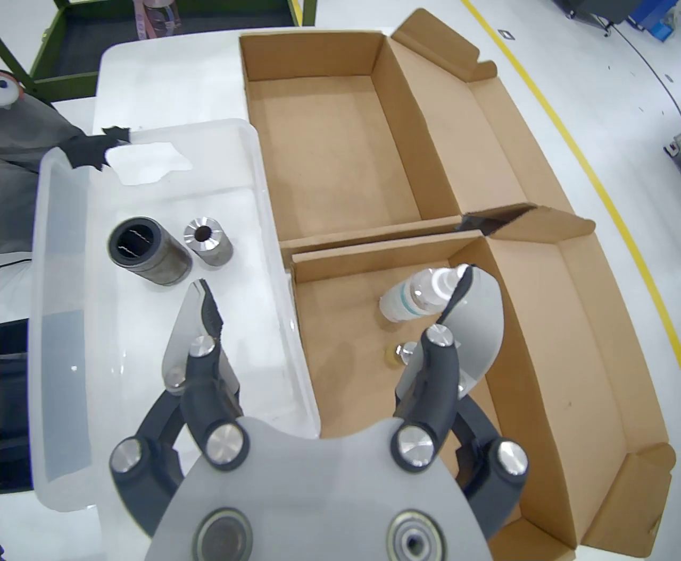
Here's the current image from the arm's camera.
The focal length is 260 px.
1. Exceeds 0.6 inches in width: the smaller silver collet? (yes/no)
Yes.
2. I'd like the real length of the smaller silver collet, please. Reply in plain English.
Probably 2.2 inches.
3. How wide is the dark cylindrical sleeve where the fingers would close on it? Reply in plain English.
I'd estimate 2.0 inches.
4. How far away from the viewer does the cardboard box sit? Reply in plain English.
It's 11.2 inches away.
